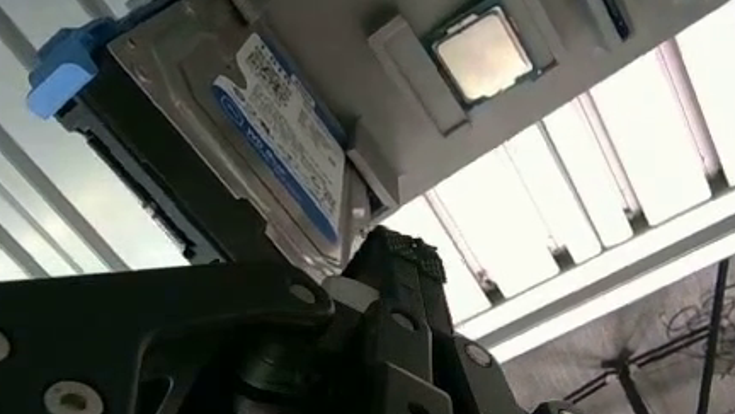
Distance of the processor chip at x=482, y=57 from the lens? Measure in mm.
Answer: The distance between the lens and the processor chip at x=482, y=57 is 277 millimeters.
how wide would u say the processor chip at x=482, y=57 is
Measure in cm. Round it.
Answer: The processor chip at x=482, y=57 is approximately 3 centimeters in width.
